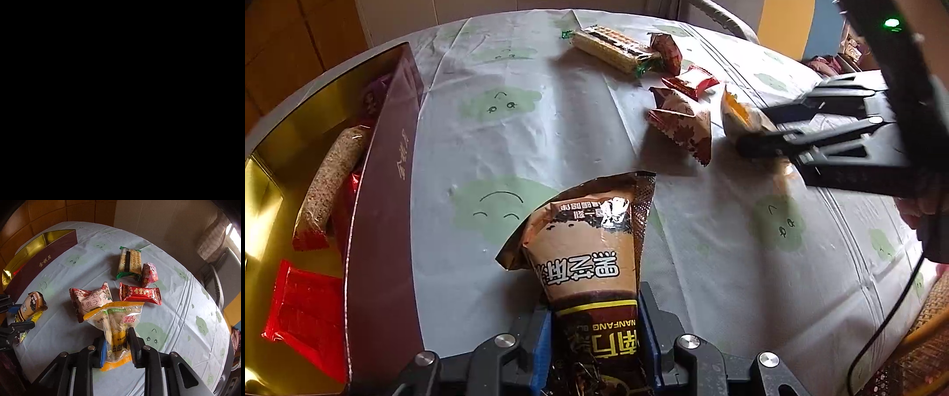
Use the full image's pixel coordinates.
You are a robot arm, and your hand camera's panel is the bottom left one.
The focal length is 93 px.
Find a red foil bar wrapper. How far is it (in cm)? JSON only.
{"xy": [140, 294], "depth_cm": 15.0}
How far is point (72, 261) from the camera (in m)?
0.190
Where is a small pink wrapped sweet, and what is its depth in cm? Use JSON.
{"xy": [149, 274], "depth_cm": 16.0}
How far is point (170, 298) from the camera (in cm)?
18.0
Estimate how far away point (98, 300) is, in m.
0.123
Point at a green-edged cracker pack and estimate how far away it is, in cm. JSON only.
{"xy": [130, 261], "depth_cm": 18.0}
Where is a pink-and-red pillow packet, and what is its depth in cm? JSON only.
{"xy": [92, 301], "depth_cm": 11.9}
